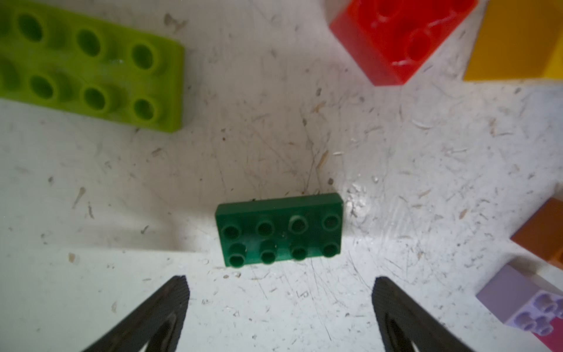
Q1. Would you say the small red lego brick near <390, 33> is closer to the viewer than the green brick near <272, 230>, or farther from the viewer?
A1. closer

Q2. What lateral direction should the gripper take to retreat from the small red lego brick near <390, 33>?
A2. left

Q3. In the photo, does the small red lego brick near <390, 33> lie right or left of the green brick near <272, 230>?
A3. right

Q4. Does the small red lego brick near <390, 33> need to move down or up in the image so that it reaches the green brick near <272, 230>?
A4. down

